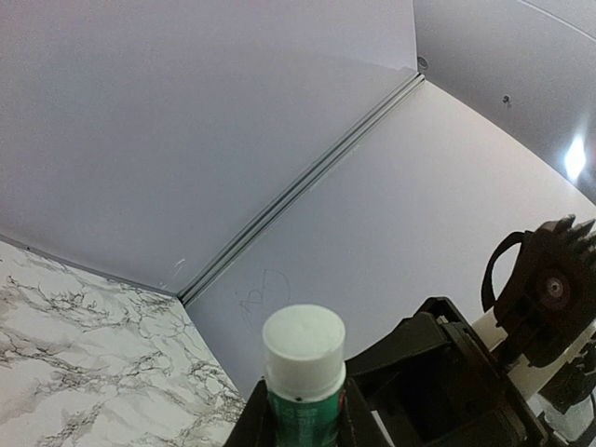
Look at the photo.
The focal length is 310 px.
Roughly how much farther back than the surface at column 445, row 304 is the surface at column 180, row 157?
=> About 0.386 metres.
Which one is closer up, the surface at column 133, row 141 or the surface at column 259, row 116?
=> The surface at column 133, row 141, by the look of it.
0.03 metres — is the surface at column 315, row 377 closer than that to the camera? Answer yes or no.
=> No.
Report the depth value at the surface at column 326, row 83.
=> Maybe 0.658 metres.
